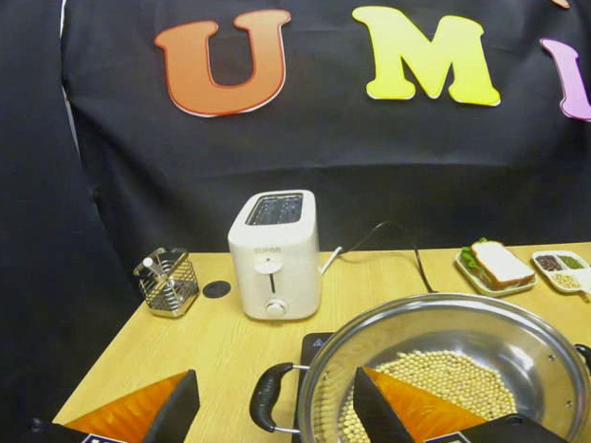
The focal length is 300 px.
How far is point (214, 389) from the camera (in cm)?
32.8
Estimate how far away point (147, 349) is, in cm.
38.9
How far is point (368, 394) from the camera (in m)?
0.121
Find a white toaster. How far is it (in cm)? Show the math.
Pixel: (272, 232)
Endpoints: (232, 259), (318, 252)
Size in pixels = √((318 - 232)² + (259 - 252)²) = 86 px
Real size ≈ 11.4 cm
Distance = focal length × real size / size in pixels = 300 × 11.4 / 86 = 39.8 cm
